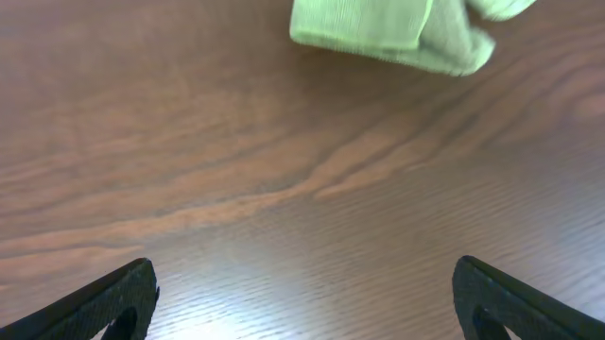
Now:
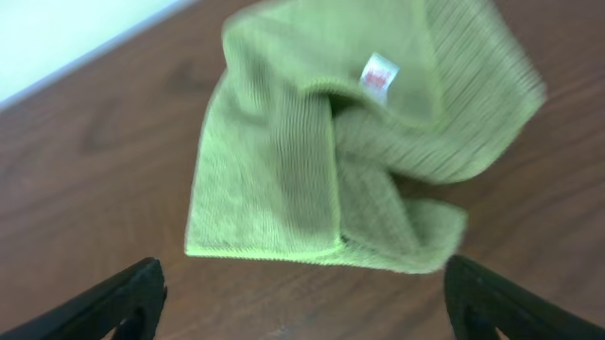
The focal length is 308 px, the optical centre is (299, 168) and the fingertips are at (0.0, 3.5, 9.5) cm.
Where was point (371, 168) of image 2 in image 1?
out of view
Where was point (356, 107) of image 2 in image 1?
out of view
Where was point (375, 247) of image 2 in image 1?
[441, 48]
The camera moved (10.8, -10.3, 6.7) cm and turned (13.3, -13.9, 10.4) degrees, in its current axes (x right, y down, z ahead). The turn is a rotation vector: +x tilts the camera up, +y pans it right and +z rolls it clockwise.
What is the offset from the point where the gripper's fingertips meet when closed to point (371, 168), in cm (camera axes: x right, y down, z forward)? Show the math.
Match in image 1: out of view, so can't triangulate
Estimated depth: about 17.2 cm
Right of the camera = (x - centre x) * depth / focal length = (371 - 299) * 17.2 / 308 = 4.0 cm
Down from the camera = (y - centre y) * depth / focal length = (168 - 168) * 17.2 / 308 = 0.0 cm
From the fingertips = (right, down, depth) - fingertips = (4.0, 0.0, 17.2) - (0.0, 3.5, 9.5) = (4.0, -3.5, 7.7) cm
Between the fingers? no
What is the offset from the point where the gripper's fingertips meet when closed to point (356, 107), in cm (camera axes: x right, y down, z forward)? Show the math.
Match in image 1: out of view, so can't triangulate
Estimated depth: about 17.9 cm
Right of the camera = (x - centre x) * depth / focal length = (356 - 299) * 17.9 / 308 = 3.3 cm
Down from the camera = (y - centre y) * depth / focal length = (107 - 168) * 17.9 / 308 = -3.5 cm
From the fingertips = (right, down, depth) - fingertips = (3.3, -3.5, 17.9) - (0.0, 3.5, 9.5) = (3.3, -7.0, 8.4) cm
Between the fingers? no
